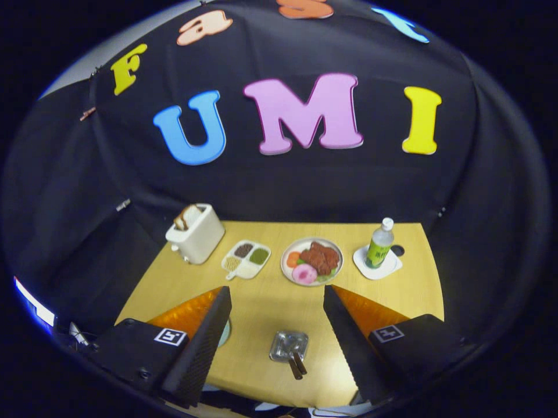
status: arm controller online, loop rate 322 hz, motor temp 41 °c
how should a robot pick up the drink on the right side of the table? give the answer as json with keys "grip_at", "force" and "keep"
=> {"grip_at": "sides of the bottle, around the label", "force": "gentle but firm, so the plastic doesn't crush", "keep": "upright"}
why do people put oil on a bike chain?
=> oil cuts down friction between the moving links, so the chain runs smoothly and wears out more slowly.
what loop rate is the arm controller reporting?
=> the arm controller is reporting a loop rate of 322 hz.
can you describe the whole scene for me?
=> a light wooden table is set up in front of a black cloth backdrop with big colorful letters on it, including a row reading "UMI". on the table there's a white toaster with something brown in it, a small sectioned dish, a plate of food, a bottle with a green label and a shiny square dish near the front. the two jaws of a gripper reach in from the bottom.
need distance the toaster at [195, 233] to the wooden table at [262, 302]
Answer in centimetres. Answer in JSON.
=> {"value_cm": 36.8}
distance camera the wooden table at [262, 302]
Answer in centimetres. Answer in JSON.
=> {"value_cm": 51.4}
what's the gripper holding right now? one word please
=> nothing
